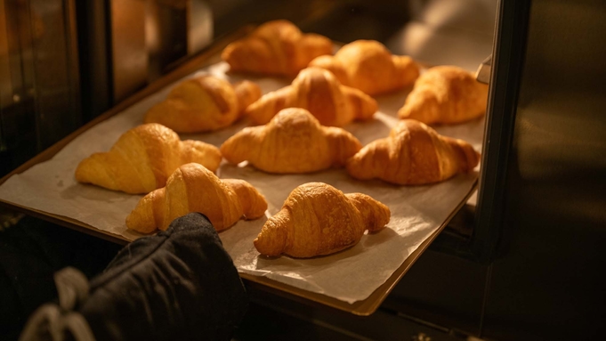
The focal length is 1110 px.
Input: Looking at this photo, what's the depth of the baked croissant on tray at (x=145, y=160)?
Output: about 95.4 centimeters
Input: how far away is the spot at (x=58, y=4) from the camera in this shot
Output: about 102.7 centimeters
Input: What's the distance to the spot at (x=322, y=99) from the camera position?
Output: about 106.4 centimeters
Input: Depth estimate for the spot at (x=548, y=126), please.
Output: about 87.3 centimeters
